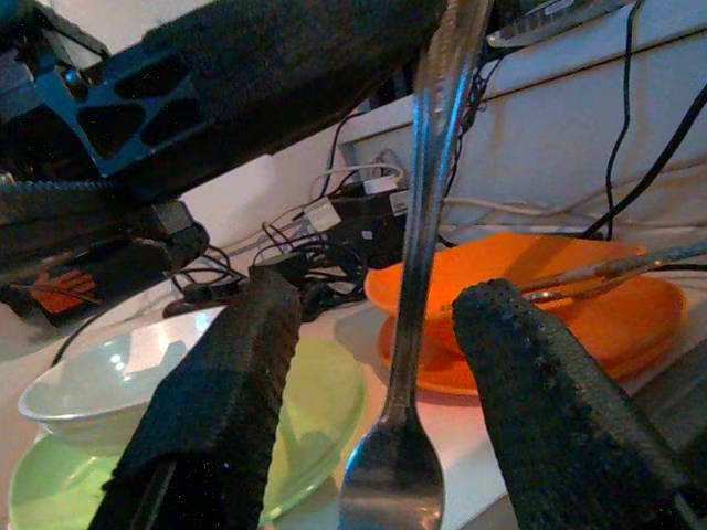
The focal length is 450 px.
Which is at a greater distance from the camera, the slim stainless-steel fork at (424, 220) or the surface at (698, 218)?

surface at (698, 218)

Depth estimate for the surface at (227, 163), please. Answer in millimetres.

93

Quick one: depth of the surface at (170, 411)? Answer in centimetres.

6.2

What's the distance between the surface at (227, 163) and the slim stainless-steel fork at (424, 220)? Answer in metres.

0.043

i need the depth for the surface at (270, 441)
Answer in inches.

2.9

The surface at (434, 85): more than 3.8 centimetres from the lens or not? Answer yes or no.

yes

